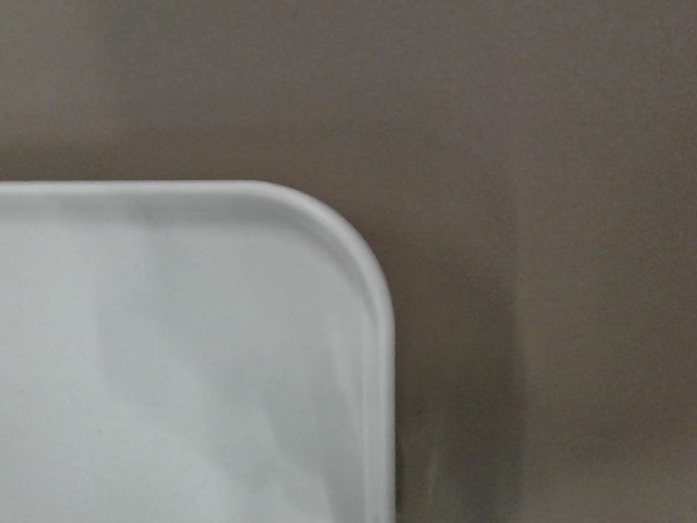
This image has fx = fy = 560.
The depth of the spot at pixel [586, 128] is 5.1 in.
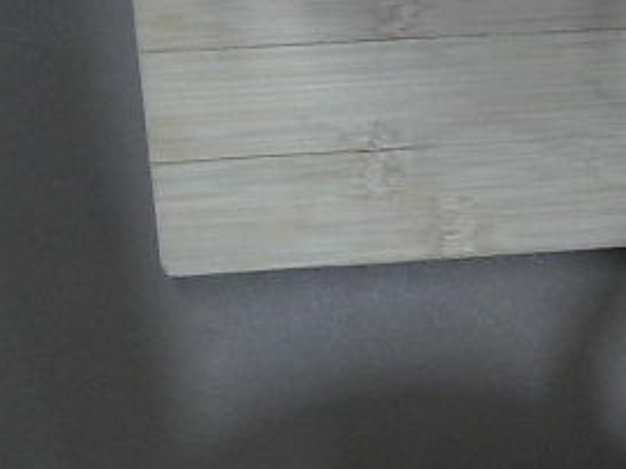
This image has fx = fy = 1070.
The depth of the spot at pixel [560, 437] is 13.2 in.
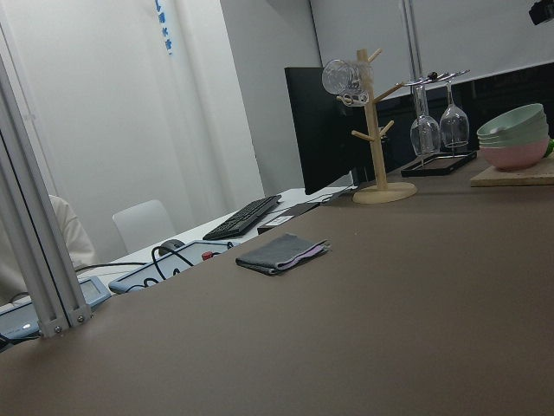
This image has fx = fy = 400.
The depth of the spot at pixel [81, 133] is 93.4 in.
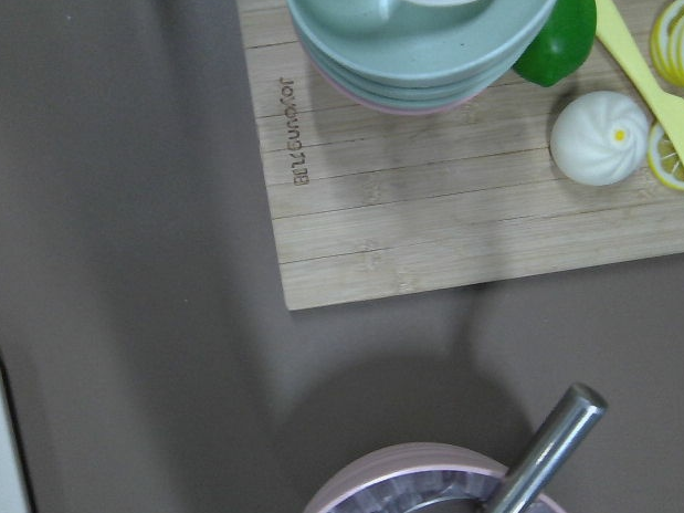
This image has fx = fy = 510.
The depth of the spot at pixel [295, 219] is 13.6 in.
